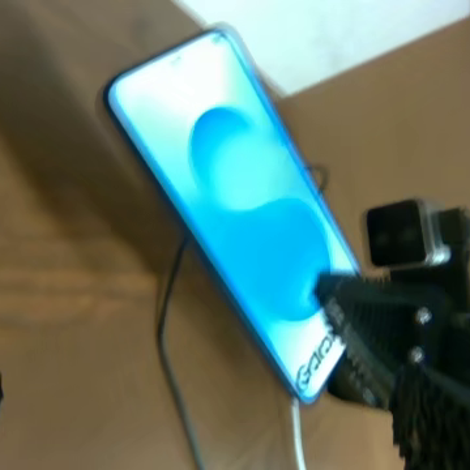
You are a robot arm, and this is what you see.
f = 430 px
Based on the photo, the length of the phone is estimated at 15.7 centimeters.
